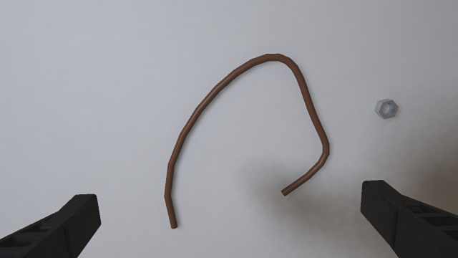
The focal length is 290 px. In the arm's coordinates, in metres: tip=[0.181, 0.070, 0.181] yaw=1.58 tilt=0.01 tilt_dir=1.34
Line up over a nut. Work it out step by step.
Nut: pixel (391, 110)
Spot straight below the gripper: (224, 125)
Gap right in the picture ~ 0.123 m
Gap up in the picture ~ 0.005 m
Picture right, in the arm's axes = (cos(yaw), sin(yaw)) = (cos(1.58), sin(1.58)) = (-0.009, 1.000)
Picture up, in the arm's axes = (-sin(yaw), cos(yaw)) = (-1.000, -0.009)
Move = gap right * picture right + gap up * picture up = 0.123 * (-0.009, 1.000) + 0.005 * (-1.000, -0.009) = (-0.006, 0.123) m
Goal = tip + move = (0.181, 0.070) + (-0.006, 0.123) = (0.175, 0.193) m
Length of the move = sqrt((-0.006)**2 + 0.123**2) = 0.123 m
Lined up to begin with (within 0.02 m)? 0.123 >= 0.02, so no
